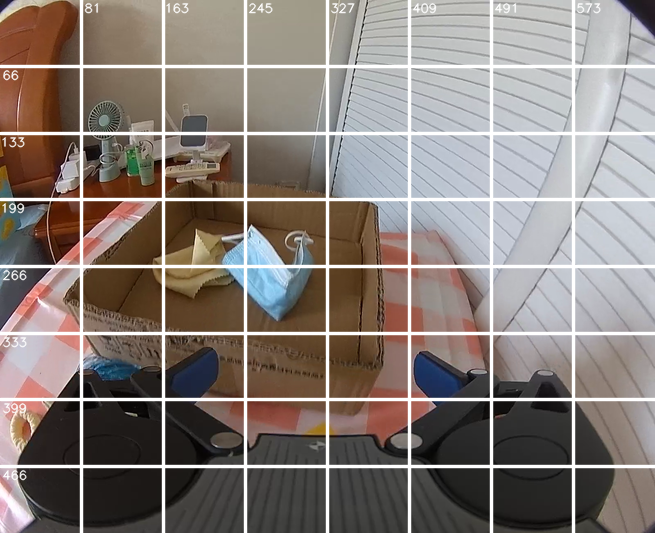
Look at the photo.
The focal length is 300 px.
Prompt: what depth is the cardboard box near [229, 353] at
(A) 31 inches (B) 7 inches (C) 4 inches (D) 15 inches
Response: B

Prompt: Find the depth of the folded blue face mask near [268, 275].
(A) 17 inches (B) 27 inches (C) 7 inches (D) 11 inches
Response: D

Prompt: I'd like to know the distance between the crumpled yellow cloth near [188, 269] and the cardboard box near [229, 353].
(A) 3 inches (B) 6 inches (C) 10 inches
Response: B

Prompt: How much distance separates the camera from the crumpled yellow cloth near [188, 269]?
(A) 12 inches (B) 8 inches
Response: A

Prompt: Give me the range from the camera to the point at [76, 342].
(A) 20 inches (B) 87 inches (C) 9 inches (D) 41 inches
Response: C

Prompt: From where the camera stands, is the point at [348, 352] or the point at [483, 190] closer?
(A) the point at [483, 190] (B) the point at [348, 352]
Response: B

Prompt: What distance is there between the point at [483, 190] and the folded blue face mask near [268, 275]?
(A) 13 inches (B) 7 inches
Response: A

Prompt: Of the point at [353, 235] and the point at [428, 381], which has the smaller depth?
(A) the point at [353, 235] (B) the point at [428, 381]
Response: B

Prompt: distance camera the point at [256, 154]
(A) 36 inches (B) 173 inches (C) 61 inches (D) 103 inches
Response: A

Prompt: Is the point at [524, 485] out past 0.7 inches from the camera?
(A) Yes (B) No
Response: A

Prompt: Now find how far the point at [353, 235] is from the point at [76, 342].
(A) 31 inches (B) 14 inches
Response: B

